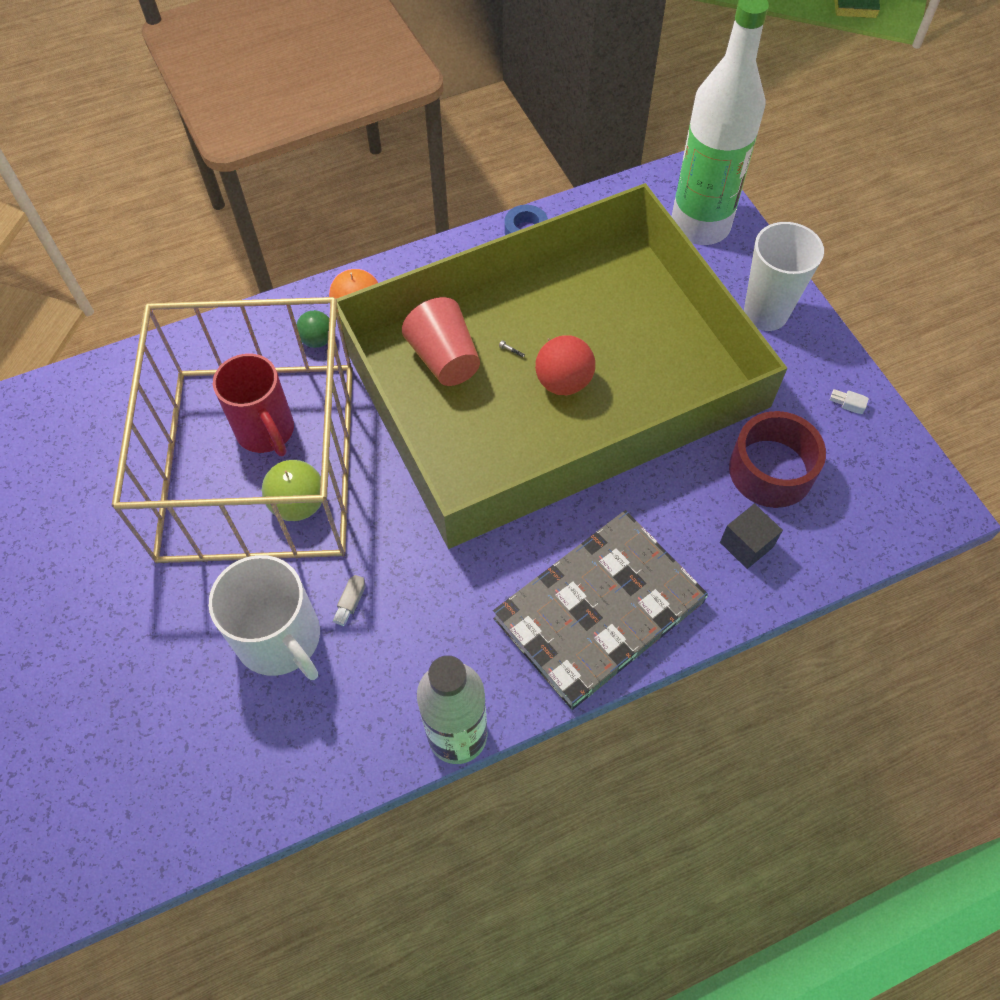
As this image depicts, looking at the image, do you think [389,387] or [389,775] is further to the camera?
[389,387]

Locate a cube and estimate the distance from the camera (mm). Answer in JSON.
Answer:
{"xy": [750, 536], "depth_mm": 995}

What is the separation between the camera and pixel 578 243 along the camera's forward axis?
3.957ft

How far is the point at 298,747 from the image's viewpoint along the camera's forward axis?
0.94 metres

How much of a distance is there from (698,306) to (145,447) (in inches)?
25.22

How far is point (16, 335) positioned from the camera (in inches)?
79.53

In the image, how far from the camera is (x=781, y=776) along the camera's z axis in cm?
160.8

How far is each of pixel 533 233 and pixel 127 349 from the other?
0.49 metres

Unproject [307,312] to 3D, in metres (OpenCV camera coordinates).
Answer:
(-0.220, -0.214, 1.133)

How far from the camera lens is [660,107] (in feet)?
7.70

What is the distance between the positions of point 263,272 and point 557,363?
100.5cm

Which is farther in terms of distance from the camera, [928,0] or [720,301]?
[928,0]

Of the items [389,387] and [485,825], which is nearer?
[389,387]

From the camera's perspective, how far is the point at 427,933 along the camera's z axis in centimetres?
150.1

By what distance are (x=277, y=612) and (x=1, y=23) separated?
225.7cm

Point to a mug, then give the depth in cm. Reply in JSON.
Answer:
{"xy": [258, 415], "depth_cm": 103.0}

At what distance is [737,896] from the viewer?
4.997 feet

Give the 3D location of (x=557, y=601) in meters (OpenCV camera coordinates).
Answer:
(0.057, 0.101, 0.982)

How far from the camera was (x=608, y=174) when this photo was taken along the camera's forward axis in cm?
218.8
